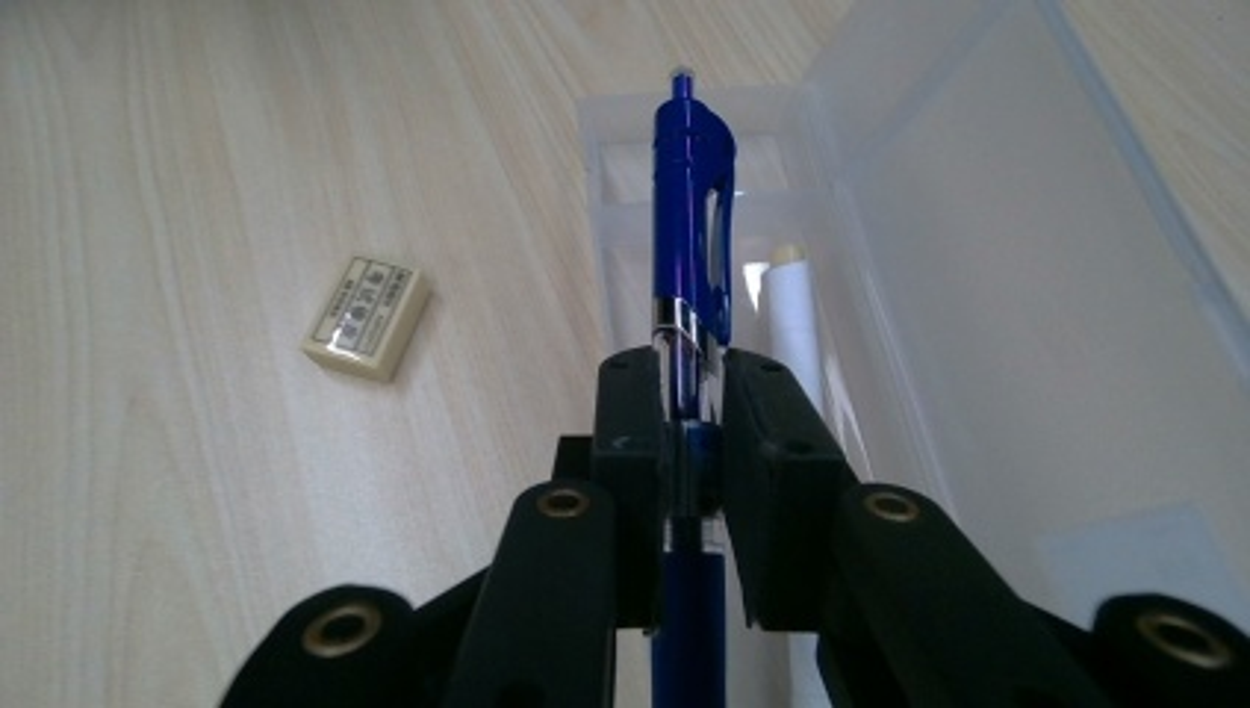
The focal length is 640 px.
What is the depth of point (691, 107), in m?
0.105
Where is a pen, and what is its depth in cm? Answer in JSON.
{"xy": [688, 190], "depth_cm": 10.2}
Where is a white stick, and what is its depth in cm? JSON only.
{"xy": [791, 317], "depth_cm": 17.9}
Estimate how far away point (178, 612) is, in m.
0.153
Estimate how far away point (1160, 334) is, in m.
0.108
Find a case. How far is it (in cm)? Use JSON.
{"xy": [956, 266], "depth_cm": 15.0}
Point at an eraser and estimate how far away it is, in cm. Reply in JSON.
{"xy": [367, 317], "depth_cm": 17.4}
